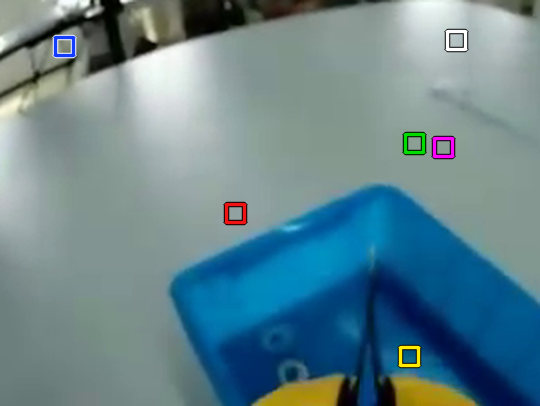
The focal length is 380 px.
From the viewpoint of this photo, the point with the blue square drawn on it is 322 centimeters away.
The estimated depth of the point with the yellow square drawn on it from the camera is 17 centimeters.
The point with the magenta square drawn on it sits 31 centimeters from the camera.
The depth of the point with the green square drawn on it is 32 centimeters.
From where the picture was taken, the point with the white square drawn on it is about 56 centimeters away.
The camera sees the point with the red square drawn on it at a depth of 28 centimeters.
